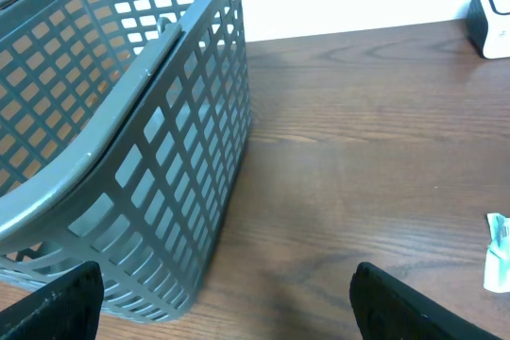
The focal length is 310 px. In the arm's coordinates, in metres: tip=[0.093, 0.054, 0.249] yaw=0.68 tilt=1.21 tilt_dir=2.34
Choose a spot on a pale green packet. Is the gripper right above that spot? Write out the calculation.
Pale green packet: pixel (503, 268)
Where the gripper would land: below the image
Offset right in the image ~ 0.236 m
Offset up in the image ~ 0.100 m
Image right, in the arm's axes = (cos(yaw), sin(yaw)) = (cos(0.68), sin(0.68)) = (0.778, 0.629)
Image up, in the arm's axes = (-sin(yaw), cos(yaw)) = (-0.629, 0.778)
Move = offset right * image right + offset up * image up = 0.236 * (0.778, 0.629) + 0.100 * (-0.629, 0.778) = (0.121, 0.226) m
Target = tip + move = (0.093, 0.054) + (0.121, 0.226) = (0.214, 0.280) m
Length of the move = sqrt(0.121**2 + 0.226**2) = 0.256 m
Lined up (within 0.02 m)? 0.256 >= 0.02, so no
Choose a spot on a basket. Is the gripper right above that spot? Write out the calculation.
Basket: pixel (42, 113)
Where the gripper would land: below the image
Offset right in the image ~ -0.276 m
Offset up in the image ~ 0.294 m
Image right, in the arm's axes = (cos(yaw), sin(yaw)) = (cos(0.68), sin(0.68)) = (0.778, 0.629)
Image up, in the arm's axes = (-sin(yaw), cos(yaw)) = (-0.629, 0.778)
Move = offset right * image right + offset up * image up = -0.276 * (0.778, 0.629) + 0.294 * (-0.629, 0.778) = (-0.400, 0.055) m
Target = tip + move = (0.093, 0.054) + (-0.400, 0.055) = (-0.307, 0.109) m
Length of the move = sqrt((-0.400)**2 + 0.055**2) = 0.404 m
Lined up (within 0.02 m)? 0.404 >= 0.02, so no
